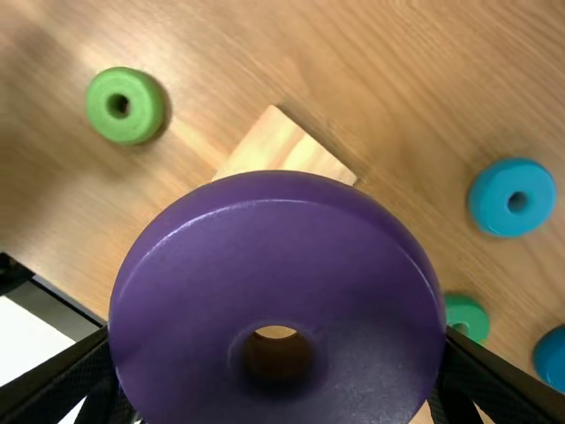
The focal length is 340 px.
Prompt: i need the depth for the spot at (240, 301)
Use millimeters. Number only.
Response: 69

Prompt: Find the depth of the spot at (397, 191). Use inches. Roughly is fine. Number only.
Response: 11

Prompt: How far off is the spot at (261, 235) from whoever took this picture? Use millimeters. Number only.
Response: 65

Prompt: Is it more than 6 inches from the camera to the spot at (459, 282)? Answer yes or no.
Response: yes

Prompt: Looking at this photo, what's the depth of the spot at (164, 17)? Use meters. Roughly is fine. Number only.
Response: 0.24

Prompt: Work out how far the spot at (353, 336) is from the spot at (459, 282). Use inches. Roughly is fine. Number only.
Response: 11

